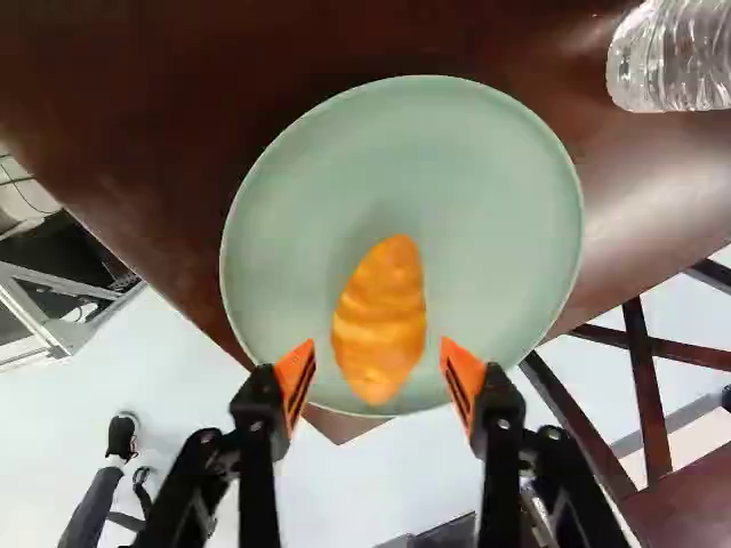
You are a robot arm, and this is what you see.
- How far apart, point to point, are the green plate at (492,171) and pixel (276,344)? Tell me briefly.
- roughly 19.1 centimeters
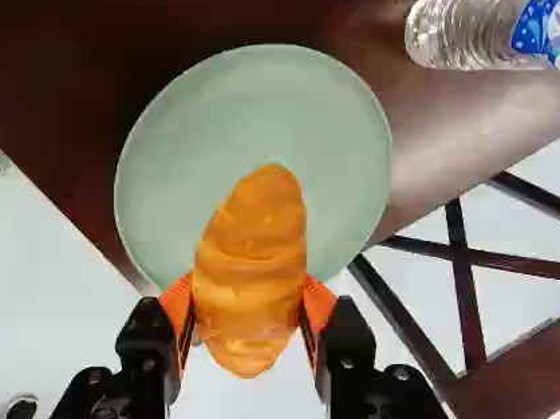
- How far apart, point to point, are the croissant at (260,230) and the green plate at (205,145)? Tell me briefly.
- roughly 13.5 centimeters
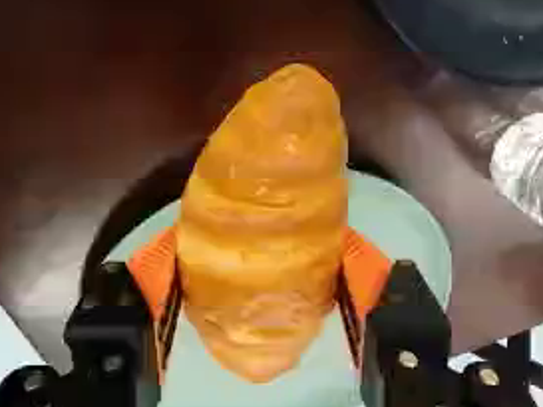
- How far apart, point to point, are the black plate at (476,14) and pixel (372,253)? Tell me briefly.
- roughly 16.1 centimeters
